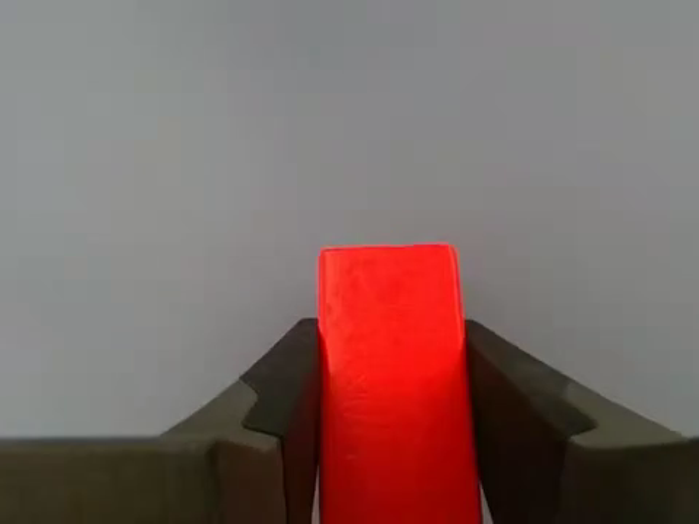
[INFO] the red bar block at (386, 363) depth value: 3.6 inches.
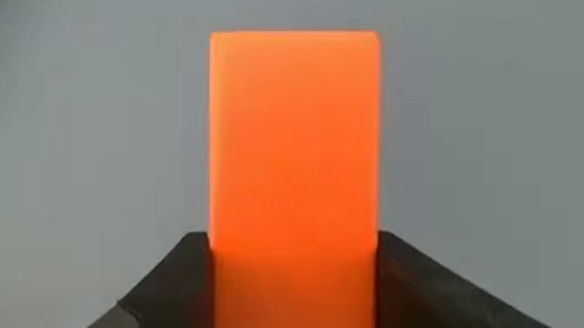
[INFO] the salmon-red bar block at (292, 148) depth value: 3.8 inches.
